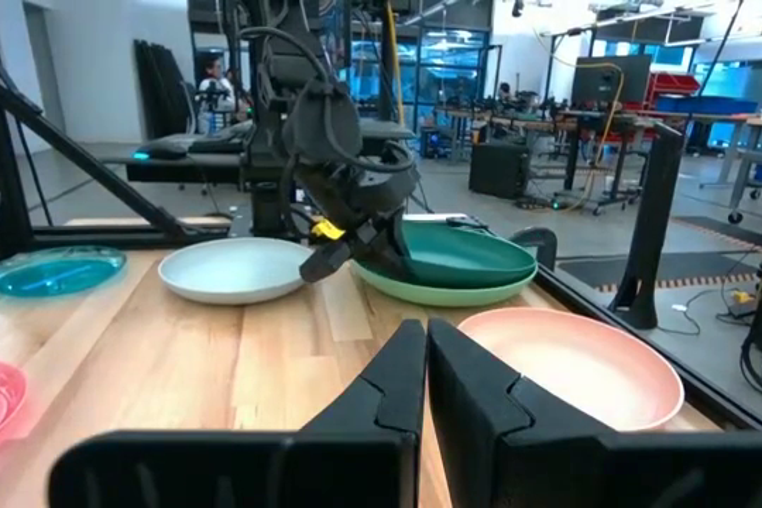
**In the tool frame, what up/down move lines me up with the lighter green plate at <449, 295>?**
167 millimetres down.

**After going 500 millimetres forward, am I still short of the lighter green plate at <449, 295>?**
No.

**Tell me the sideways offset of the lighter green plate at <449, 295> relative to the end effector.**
59 millimetres right.

